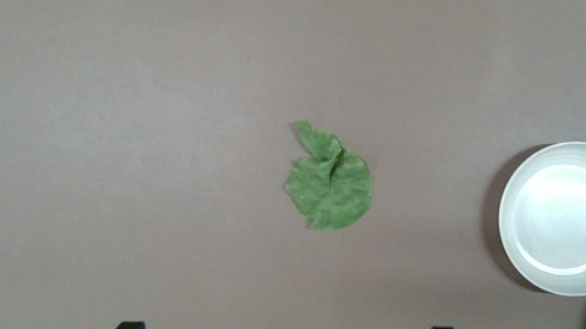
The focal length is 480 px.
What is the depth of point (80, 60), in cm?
61.8
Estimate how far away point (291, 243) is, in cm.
62.5
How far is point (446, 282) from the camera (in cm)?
63.1
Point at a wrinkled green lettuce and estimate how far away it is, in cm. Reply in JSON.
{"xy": [330, 184], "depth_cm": 62.1}
